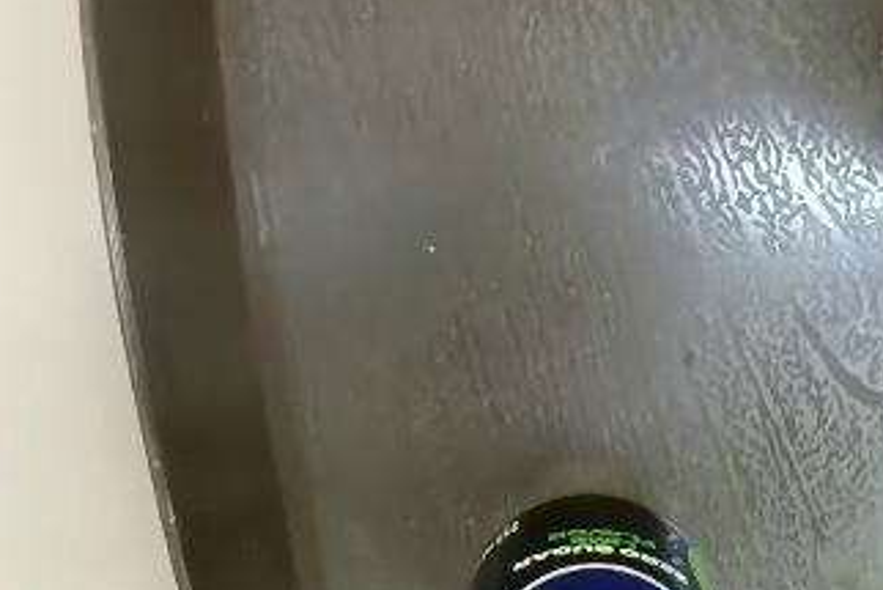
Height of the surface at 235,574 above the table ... 1.5 centimeters
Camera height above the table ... 20.1 centimeters
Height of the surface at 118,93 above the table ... 2.1 centimeters
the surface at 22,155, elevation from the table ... 0.0 centimeters
